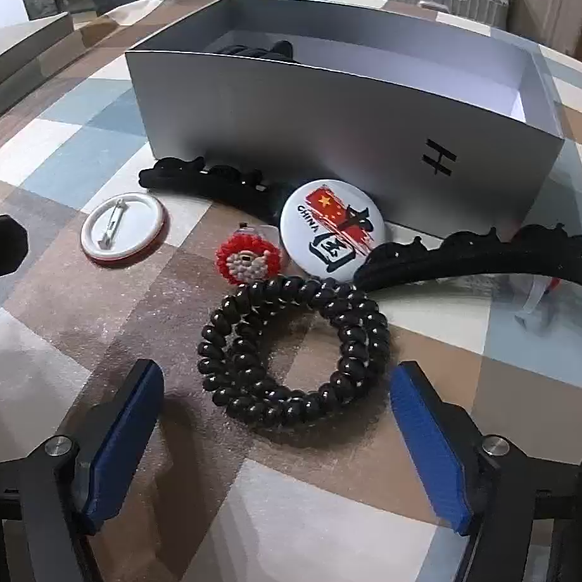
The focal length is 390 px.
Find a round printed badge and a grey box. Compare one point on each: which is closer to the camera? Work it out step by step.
Round printed badge: pixel (332, 225), depth ≈ 14.7 cm
Grey box: pixel (438, 120), depth ≈ 11.8 cm
Compare the depths: 11.8 < 14.7
Answer: grey box
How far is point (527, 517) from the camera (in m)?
0.049
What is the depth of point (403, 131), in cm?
12.8
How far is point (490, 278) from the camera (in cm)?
14.5
